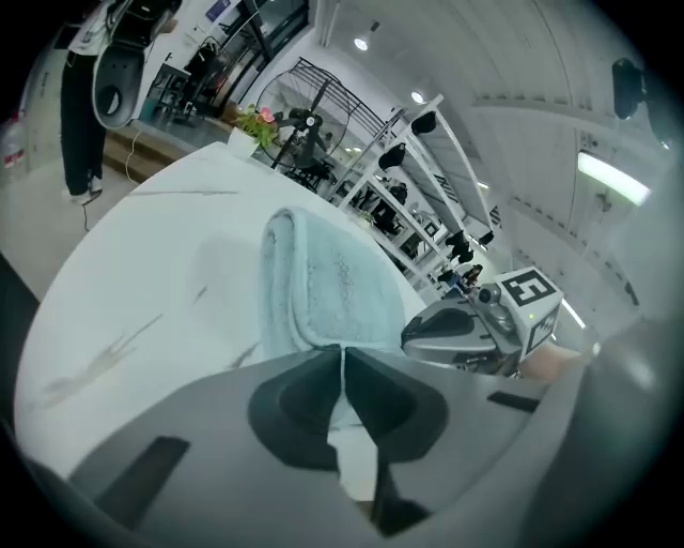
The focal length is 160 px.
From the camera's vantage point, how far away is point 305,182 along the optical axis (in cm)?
253.8

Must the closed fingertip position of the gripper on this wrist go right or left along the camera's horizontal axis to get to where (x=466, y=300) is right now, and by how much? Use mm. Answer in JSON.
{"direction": "right", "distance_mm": 169}

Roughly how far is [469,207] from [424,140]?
1.19m

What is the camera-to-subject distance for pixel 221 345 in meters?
0.09

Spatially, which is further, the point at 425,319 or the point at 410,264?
the point at 410,264

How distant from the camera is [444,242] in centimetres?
247.2

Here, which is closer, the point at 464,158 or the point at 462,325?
the point at 462,325

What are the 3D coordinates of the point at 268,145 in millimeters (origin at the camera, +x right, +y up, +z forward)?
(-208, 361, 375)

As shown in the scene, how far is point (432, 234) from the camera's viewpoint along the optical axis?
1.92 m

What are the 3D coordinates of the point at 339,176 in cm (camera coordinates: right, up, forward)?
(-2.6, 139.7, 220.4)

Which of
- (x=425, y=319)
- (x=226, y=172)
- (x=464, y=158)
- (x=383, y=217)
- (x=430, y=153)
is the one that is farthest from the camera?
(x=383, y=217)

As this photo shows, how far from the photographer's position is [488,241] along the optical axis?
180.9cm

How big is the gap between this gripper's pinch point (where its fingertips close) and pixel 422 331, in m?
0.11

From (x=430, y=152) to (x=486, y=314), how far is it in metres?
2.32

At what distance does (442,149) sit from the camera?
1.33 metres

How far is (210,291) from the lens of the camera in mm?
104

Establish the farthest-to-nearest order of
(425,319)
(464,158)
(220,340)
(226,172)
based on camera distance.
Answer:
1. (464,158)
2. (226,172)
3. (425,319)
4. (220,340)

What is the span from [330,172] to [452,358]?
2793 mm

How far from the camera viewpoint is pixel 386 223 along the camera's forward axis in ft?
9.59

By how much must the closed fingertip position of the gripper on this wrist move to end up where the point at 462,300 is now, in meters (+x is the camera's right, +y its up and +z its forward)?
(0.164, 0.011, 0.087)

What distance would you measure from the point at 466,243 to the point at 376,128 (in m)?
6.01

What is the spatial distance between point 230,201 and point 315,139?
4.253ft

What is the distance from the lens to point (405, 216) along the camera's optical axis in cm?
150.5

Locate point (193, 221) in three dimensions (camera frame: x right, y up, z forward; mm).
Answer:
(-155, 52, 132)

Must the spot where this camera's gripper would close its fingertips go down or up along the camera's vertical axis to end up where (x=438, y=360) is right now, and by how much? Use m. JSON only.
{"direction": "down", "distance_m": 0.044}

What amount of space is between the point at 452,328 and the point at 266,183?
0.47m

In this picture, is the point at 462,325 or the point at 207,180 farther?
the point at 207,180
